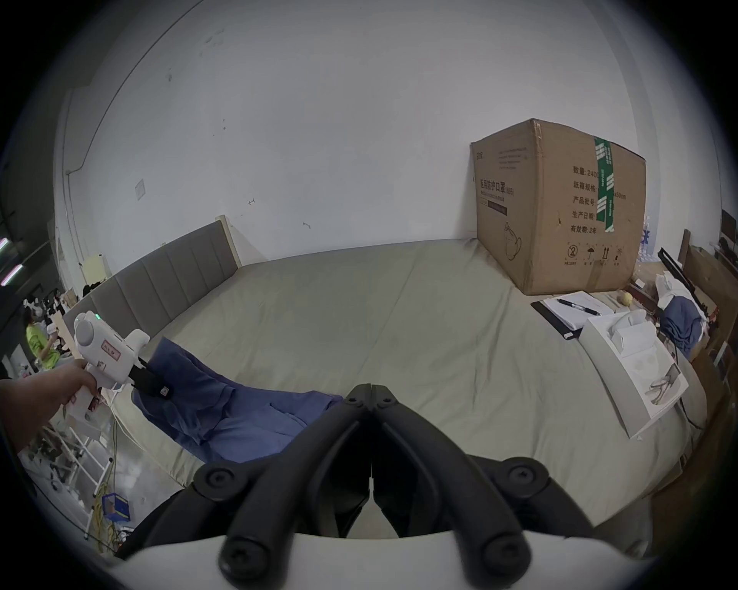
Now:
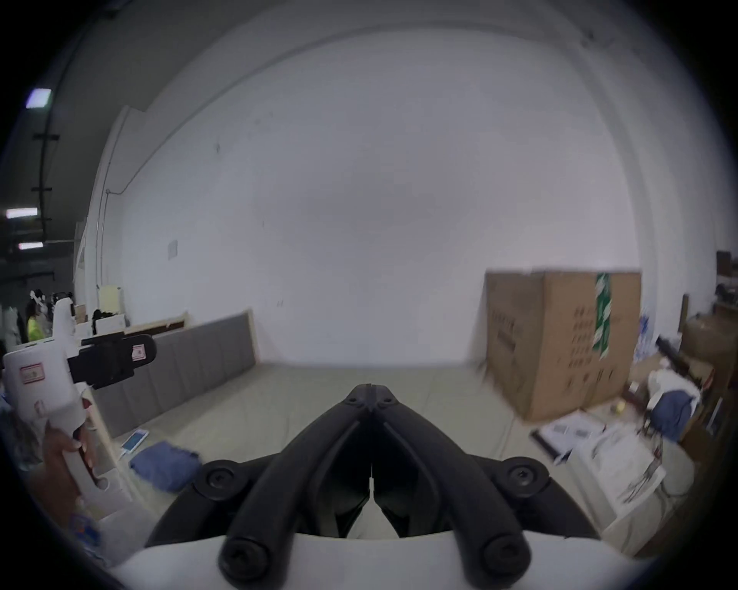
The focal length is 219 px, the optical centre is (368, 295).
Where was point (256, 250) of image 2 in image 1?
[220, 154]
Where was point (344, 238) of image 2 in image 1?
[311, 118]
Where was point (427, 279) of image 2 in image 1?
[406, 150]
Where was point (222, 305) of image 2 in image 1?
[196, 221]
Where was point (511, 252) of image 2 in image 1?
[499, 126]
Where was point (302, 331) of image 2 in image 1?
[278, 224]
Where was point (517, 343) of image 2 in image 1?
[508, 206]
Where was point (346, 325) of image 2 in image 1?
[321, 208]
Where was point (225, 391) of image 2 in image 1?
[205, 301]
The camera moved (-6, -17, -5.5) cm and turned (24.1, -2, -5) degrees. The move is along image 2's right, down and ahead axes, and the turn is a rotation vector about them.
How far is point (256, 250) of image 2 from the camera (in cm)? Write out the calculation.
Same point in image 1: (220, 154)
Lens distortion: too large to triangulate
Depth ≈ 137.0 cm
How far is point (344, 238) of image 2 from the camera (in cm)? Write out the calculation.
Same point in image 1: (311, 118)
Lens distortion: too large to triangulate
Depth ≈ 123.1 cm
